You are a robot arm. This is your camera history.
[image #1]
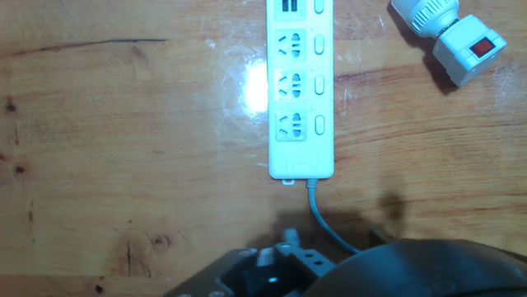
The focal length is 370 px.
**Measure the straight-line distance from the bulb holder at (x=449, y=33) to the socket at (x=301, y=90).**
~15.1 cm.

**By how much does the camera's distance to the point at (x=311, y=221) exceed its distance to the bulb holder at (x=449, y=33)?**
~7.1 cm.

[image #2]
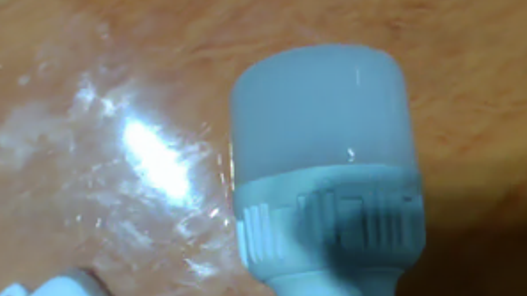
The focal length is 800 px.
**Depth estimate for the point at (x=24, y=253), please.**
~30.9 cm.

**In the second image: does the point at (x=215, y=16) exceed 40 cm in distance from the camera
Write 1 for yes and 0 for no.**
0

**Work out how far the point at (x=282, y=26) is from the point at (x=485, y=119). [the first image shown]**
~24.9 cm.

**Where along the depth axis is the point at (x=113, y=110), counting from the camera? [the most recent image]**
~31.4 cm.

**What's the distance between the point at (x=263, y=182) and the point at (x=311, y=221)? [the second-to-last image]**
~7.2 cm.

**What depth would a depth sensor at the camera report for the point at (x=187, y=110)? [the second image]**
~31.6 cm.

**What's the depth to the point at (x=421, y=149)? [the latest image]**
~31.8 cm.

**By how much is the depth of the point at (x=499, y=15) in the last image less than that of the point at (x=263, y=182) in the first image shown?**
10.4 cm.

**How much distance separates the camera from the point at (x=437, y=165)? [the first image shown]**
~42.2 cm.

